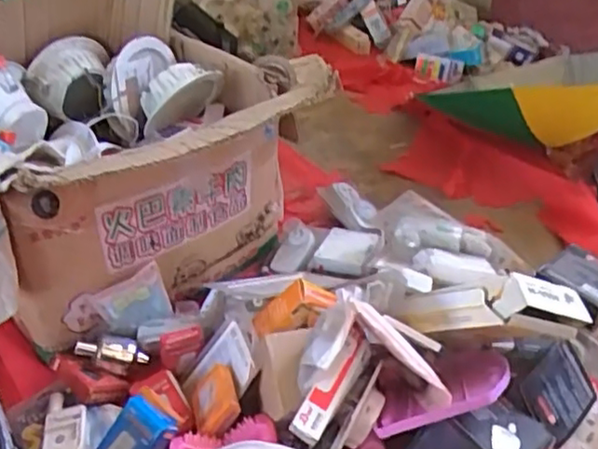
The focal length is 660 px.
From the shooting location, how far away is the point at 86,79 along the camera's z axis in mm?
1160

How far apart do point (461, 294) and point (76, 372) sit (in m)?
0.578

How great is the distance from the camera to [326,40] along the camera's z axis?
7.035ft

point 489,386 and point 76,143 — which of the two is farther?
point 76,143

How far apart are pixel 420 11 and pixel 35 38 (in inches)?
42.61

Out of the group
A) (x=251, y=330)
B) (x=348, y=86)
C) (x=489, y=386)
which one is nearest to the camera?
(x=489, y=386)

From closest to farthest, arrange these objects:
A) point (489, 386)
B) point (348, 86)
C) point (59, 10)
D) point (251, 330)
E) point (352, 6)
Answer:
point (489, 386), point (251, 330), point (59, 10), point (348, 86), point (352, 6)

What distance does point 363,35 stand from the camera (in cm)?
210.6

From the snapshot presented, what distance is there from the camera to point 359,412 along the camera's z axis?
0.831 m

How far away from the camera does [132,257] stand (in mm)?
1013

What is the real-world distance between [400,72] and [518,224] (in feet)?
2.181

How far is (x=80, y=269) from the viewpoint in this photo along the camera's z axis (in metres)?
0.965

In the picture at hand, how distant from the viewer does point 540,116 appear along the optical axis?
1372 mm

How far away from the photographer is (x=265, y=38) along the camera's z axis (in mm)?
1968

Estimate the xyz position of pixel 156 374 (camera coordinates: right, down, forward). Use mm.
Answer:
(-214, 225, 984)

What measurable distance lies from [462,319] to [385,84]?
110.9 cm

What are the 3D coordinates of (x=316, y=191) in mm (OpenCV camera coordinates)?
(35, -69, 1376)

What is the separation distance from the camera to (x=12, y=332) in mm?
1085

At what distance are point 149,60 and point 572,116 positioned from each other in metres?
0.840

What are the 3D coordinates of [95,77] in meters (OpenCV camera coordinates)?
(-0.363, -0.262, 1.161)

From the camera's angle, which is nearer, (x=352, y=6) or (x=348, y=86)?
(x=348, y=86)

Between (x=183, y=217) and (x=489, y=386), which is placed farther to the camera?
(x=183, y=217)

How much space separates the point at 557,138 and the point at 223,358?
3.056ft
